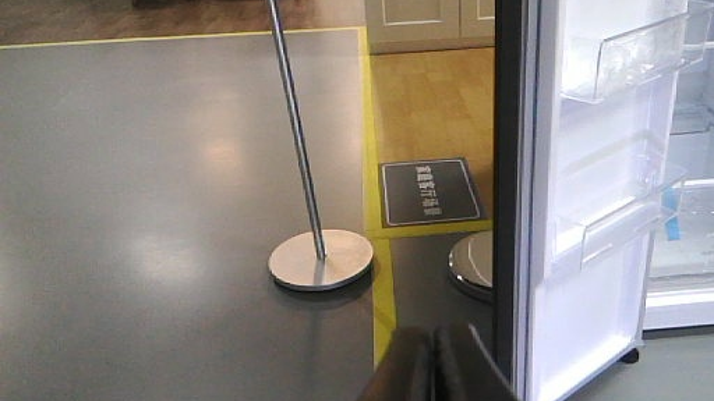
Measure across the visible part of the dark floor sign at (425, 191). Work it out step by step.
Actual span ≈ 29.0 cm
Opposite edges: (382, 195), (474, 188)
Apparent span = √((474 - 382)² + (195 - 188)²) = 92 px
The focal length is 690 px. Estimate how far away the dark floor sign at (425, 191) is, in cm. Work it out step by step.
Depth = focal length · actual span / apparent span = 690 · 29.0 / 92 = 217.5 cm
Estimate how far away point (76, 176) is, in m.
2.401
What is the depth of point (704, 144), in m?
1.667
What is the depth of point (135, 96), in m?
3.148
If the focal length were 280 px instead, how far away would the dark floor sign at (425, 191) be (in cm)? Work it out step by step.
Depth = focal length · actual span / apparent span = 280 · 29.0 / 92 = 88.3 cm
